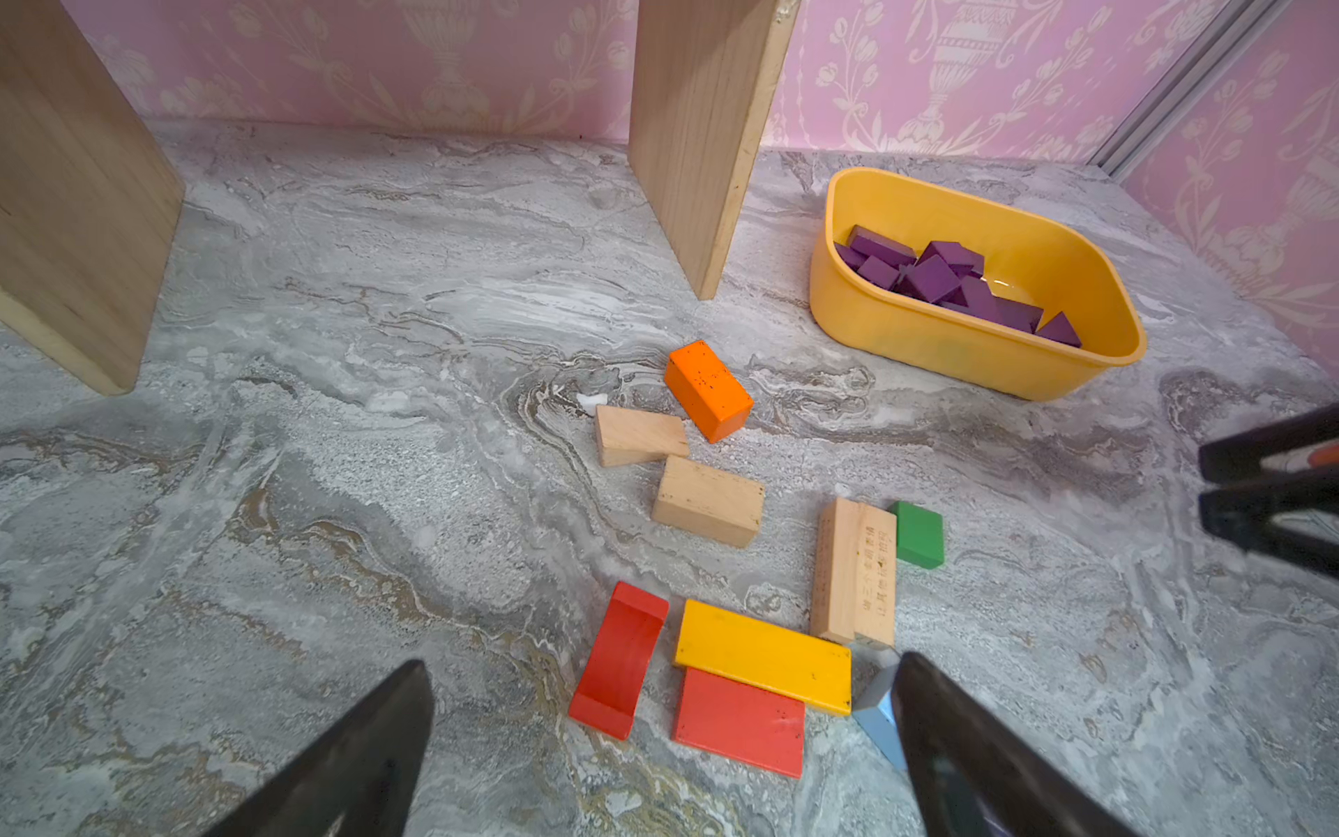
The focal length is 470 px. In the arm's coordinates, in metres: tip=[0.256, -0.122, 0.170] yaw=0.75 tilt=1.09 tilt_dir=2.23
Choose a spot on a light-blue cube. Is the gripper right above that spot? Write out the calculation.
Light-blue cube: at (872, 710)
Going straight down, the gripper lands at: (612, 724)
Gap right in the image ~ 0.125 m
Gap up in the image ~ 0.007 m
Image right, in the arm's axes = (cos(yaw), sin(yaw)) = (cos(0.75), sin(0.75)) = (0.732, 0.682)
Image up, in the arm's axes = (-sin(yaw), cos(yaw)) = (-0.682, 0.732)
Move = gap right * image right + gap up * image up = 0.125 * (0.732, 0.682) + 0.007 * (-0.682, 0.732) = (0.087, 0.090) m
Target = tip + move = (0.256, -0.122) + (0.087, 0.090) = (0.343, -0.032) m
Length of the move = sqrt(0.087**2 + 0.090**2) = 0.125 m
Lined up (within 0.02 m)? 0.125 >= 0.02, so no
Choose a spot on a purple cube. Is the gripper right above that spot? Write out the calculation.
Purple cube: at (867, 242)
Going straight down, the gripper lands at: (612, 724)
Gap right in the image ~ 0.212 m
Gap up in the image ~ 0.355 m
Image right, in the arm's axes = (cos(yaw), sin(yaw)) = (cos(0.75), sin(0.75)) = (0.732, 0.682)
Image up, in the arm's axes = (-sin(yaw), cos(yaw)) = (-0.682, 0.732)
Move = gap right * image right + gap up * image up = 0.212 * (0.732, 0.682) + 0.355 * (-0.682, 0.732) = (-0.087, 0.404) m
Target = tip + move = (0.256, -0.122) + (-0.087, 0.404) = (0.169, 0.282) m
Length of the move = sqrt((-0.087)**2 + 0.404**2) = 0.413 m
Lined up (within 0.02 m)? 0.413 >= 0.02, so no
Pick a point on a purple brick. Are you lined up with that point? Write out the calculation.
Purple brick: at (964, 259)
Going straight down, the gripper lands at: (612, 724)
Gap right in the image ~ 0.274 m
Gap up in the image ~ 0.312 m
Image right, in the arm's axes = (cos(yaw), sin(yaw)) = (cos(0.75), sin(0.75)) = (0.732, 0.682)
Image up, in the arm's axes = (-sin(yaw), cos(yaw)) = (-0.682, 0.732)
Move = gap right * image right + gap up * image up = 0.274 * (0.732, 0.682) + 0.312 * (-0.682, 0.732) = (-0.012, 0.415) m
Target = tip + move = (0.256, -0.122) + (-0.012, 0.415) = (0.244, 0.293) m
Length of the move = sqrt((-0.012)**2 + 0.415**2) = 0.415 m
Lined up (within 0.02 m)? 0.415 >= 0.02, so no
